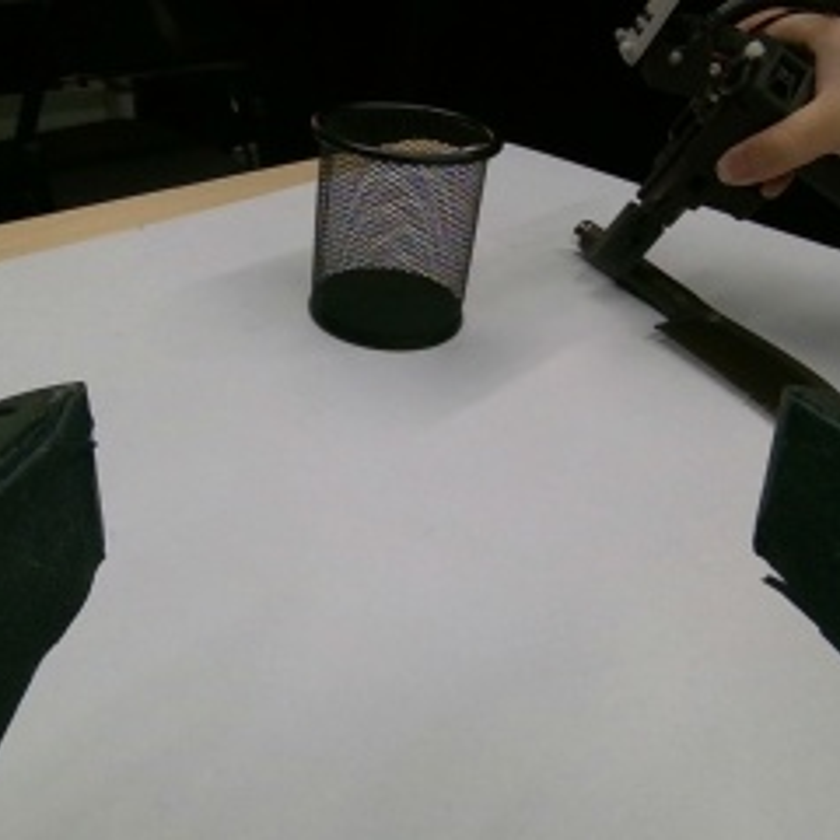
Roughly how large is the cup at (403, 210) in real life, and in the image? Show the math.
Actual size ≈ 12.5 cm
Endpoints: (401, 348), (406, 107)
Size in the image = √((406 − 401)² + (348 − 107)²) = 241 px
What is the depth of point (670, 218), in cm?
41.8
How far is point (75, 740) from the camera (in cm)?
19.9
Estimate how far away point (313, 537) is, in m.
0.269
